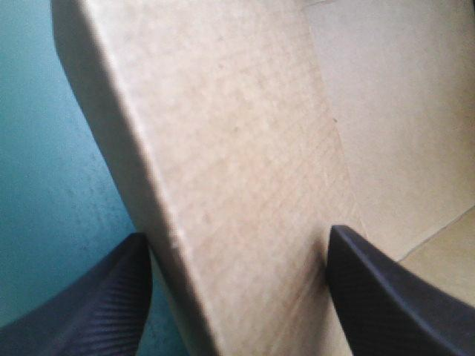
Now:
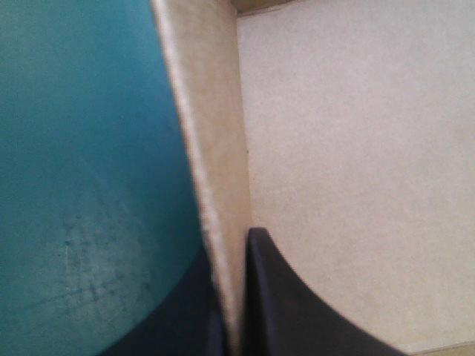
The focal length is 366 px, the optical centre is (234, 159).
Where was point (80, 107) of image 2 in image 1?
[38, 150]
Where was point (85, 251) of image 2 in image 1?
[42, 232]
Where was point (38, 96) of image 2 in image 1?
[12, 145]
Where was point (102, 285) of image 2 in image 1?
[53, 251]
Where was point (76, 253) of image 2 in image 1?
[36, 233]
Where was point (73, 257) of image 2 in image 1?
[34, 236]
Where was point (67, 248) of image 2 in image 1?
[30, 231]
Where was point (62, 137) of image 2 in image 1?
[27, 167]
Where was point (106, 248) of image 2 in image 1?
[56, 228]
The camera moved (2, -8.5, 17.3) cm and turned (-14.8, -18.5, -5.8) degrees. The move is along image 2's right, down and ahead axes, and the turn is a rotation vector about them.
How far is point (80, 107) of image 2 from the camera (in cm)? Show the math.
In image 1: (38, 150)
Lens distortion: small
Without the rotation = (38, 150) rotated by (14.8, 18.5, 5.8) degrees = (173, 45)
Shift in x = 173 - 80 = 93 px
Pixels from centre = 173 - 234 = -61 px
Depth = (focal length * move right - pixels from centre * move ahead) / shift = (366 * 2 - (-61) * 17.3) / 93 = (732 - (-1055.3)) / 93 = 1787.3 / 93 = 19.2 cm
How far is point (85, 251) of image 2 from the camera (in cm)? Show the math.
In image 1: (42, 232)
Lens distortion: small
Without the rotation = (42, 232) rotated by (14.8, 18.5, 5.8) degrees = (175, 121)
Shift in y = 121 - 251 = -130 px
Pixels from centre = 121 - 159 = -38 px
Depth = (focal length * move down - pixels from centre * move ahead) / shift = (366 * (-8.5) - (-38) * 17.3) / (-130) = (-3111 - (-657.4)) / (-130) = -2453.6 / (-130) = 18.9 cm
